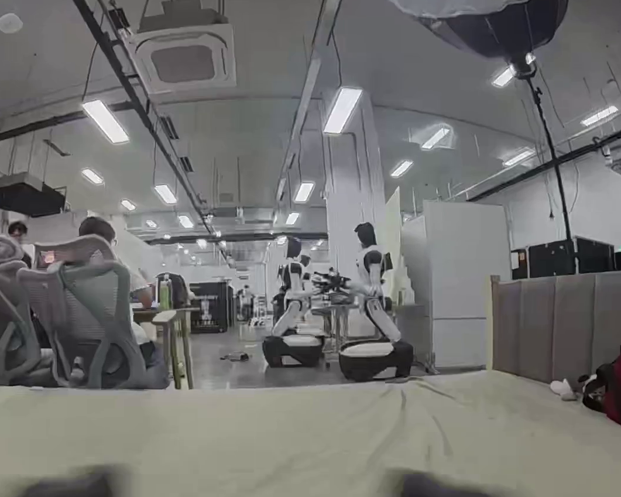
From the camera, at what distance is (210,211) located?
8312 mm

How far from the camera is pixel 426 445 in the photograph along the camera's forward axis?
530mm

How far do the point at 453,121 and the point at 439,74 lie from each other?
1933 mm

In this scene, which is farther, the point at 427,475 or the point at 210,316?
the point at 210,316

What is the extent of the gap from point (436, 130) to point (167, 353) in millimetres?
7875

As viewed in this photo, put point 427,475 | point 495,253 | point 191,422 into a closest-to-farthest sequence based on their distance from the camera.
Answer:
point 427,475 < point 191,422 < point 495,253

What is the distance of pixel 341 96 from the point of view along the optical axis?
13.709 ft

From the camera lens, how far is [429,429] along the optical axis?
0.61 metres

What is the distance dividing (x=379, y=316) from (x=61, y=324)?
8.961 feet

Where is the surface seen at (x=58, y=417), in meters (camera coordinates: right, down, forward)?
(-0.623, 0.396, 0.585)

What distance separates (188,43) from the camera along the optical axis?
2742 millimetres

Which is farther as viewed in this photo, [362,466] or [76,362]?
[76,362]

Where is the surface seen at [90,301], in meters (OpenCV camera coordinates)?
(-0.752, 0.152, 0.966)

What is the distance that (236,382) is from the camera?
303.2 centimetres

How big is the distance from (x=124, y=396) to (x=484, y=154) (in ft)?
29.92

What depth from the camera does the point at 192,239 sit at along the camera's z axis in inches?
303.47

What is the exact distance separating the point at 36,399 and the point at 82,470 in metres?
0.59

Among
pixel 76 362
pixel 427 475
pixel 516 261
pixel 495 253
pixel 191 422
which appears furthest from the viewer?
pixel 516 261

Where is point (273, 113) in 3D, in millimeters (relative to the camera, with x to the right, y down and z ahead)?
(-696, -2948, 6921)

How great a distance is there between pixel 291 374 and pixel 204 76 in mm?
3372

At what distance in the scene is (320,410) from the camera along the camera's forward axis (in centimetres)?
77.4

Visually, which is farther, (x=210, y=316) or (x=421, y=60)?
(x=210, y=316)

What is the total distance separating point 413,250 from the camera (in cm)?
375.1
